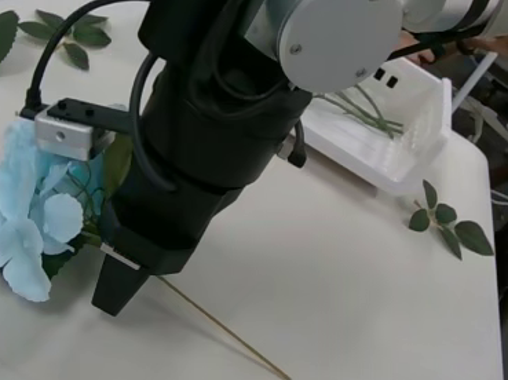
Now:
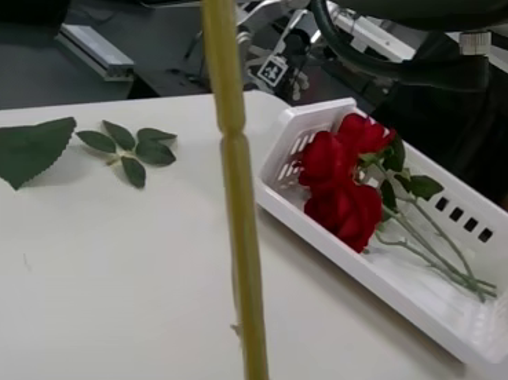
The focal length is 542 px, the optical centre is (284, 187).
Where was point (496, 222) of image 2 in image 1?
[402, 71]
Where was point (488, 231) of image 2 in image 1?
[394, 79]
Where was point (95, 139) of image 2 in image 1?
[35, 29]
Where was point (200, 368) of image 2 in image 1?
hidden
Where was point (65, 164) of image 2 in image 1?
[14, 55]
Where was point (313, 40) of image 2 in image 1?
out of view
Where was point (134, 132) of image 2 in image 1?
[66, 18]
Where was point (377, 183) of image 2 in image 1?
hidden
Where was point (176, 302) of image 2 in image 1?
hidden
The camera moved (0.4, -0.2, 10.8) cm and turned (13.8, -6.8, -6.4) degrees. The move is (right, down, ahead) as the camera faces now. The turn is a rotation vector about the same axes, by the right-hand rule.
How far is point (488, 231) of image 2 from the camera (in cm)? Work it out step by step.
Same point in image 1: (394, 79)
Lens distortion: small
Without the rotation = (394, 79) rotated by (-13.8, 6.8, 6.4) degrees = (465, 226)
Parallax in x = 465 − 488 = -23 px
Pixels from centre = 465 − 284 = 181 px
Depth = (focal length × move right − pixels from centre × move ahead) ÷ parallax = (542 × 0.4 − 181 × 10.8) ÷ (-23) = (216.8 − 1954.8) ÷ (-23) = -1738 ÷ (-23) = 75.6 cm
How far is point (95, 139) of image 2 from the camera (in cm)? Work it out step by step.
Same point in image 1: (35, 29)
Lens distortion: small
Without the rotation = (35, 29) rotated by (-13.8, 6.8, 6.4) degrees = (128, 147)
Parallax in x = 128 − 95 = 33 px
Pixels from centre = 128 − 284 = -156 px
Depth = (focal length × move right − pixels from centre × move ahead) ÷ parallax = (542 × 0.4 − (-156) × 10.8) ÷ 33 = (216.8 − (-1684.8)) ÷ 33 = 1901.6 ÷ 33 = 57.6 cm
